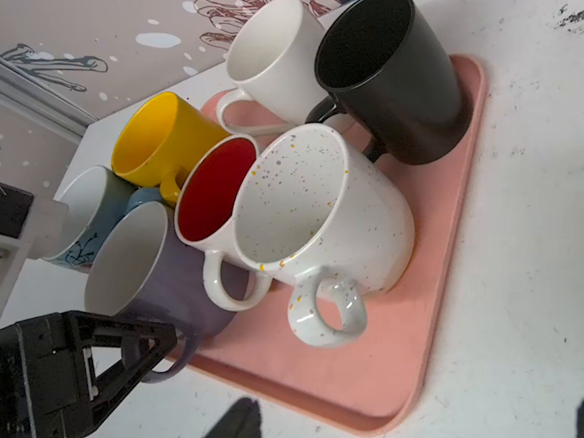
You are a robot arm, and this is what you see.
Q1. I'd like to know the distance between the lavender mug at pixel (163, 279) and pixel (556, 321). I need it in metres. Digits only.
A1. 0.268

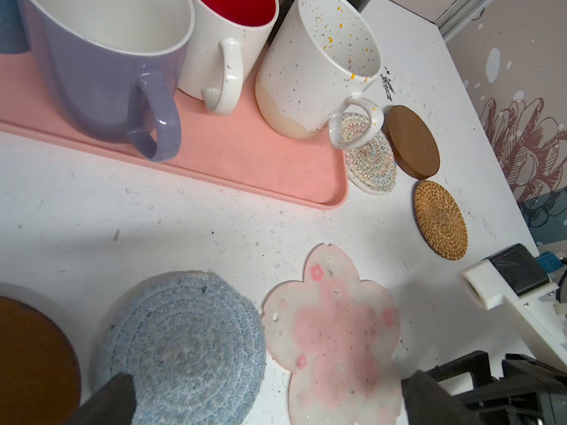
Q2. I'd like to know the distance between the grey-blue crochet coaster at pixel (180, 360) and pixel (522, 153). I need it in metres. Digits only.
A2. 0.728

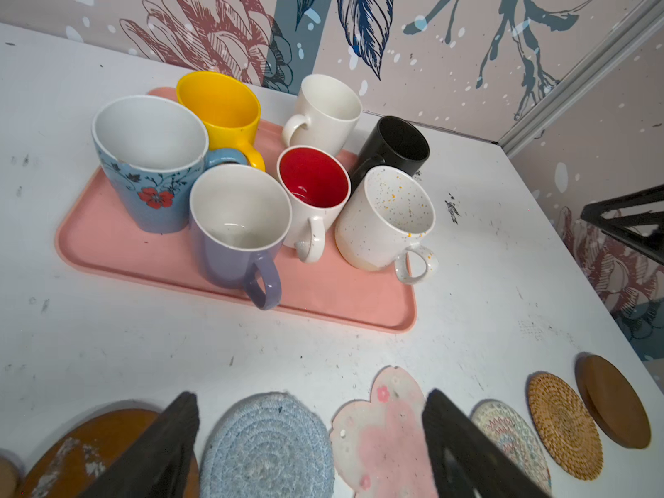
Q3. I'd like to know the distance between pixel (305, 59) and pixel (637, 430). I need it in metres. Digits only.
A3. 0.724

